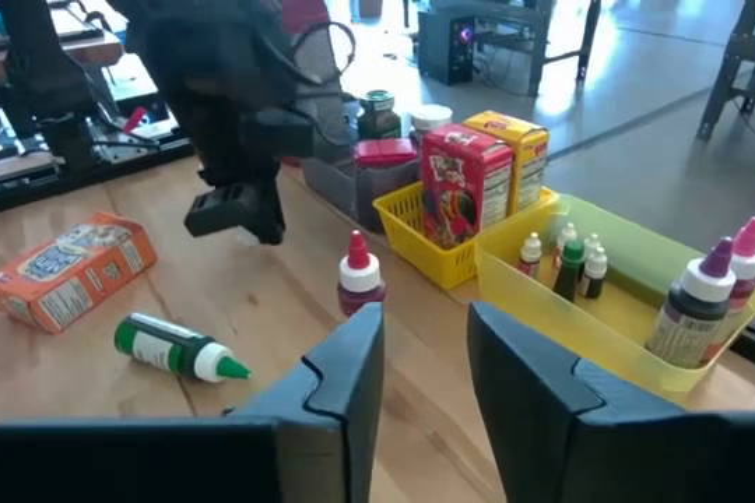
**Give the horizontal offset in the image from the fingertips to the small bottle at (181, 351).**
left: 17 cm

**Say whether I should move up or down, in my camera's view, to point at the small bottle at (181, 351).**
down

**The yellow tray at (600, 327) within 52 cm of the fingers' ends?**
yes

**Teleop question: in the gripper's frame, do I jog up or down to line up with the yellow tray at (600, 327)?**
down

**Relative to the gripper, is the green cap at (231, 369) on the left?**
yes

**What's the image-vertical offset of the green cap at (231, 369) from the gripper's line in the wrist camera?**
down: 15 cm

